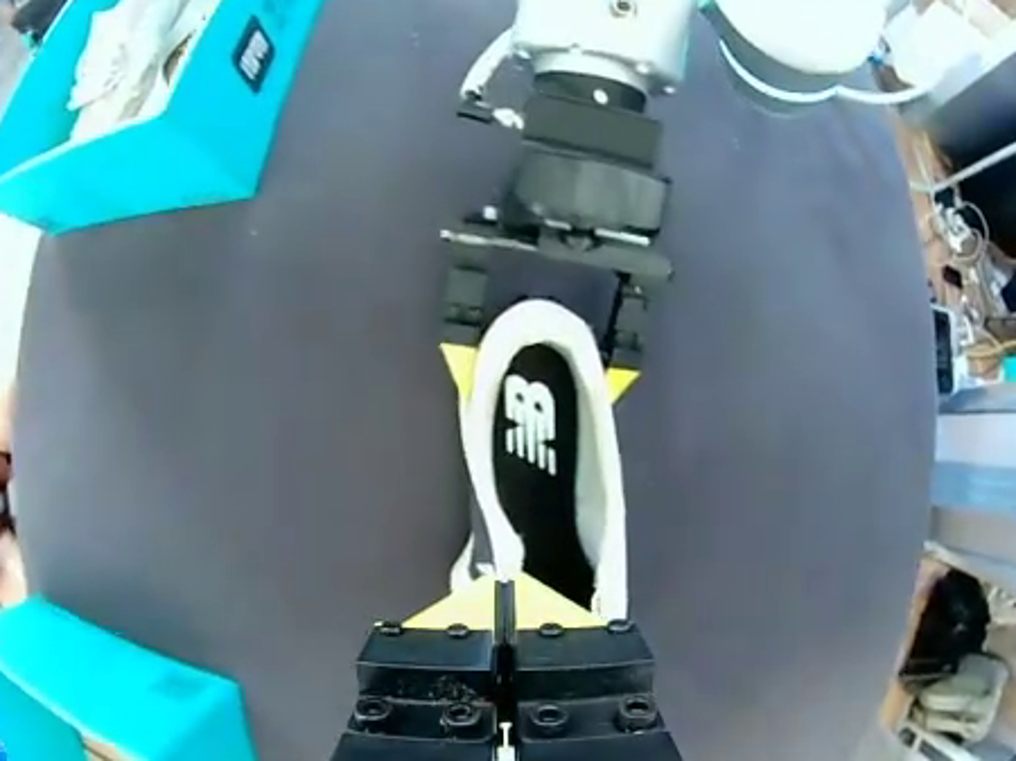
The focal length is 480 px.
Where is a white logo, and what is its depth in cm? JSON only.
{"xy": [529, 405], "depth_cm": 28.9}
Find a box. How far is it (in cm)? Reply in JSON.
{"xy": [168, 168], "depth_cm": 25.7}
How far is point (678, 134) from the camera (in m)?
0.343
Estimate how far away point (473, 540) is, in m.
0.286
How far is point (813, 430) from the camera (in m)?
0.330
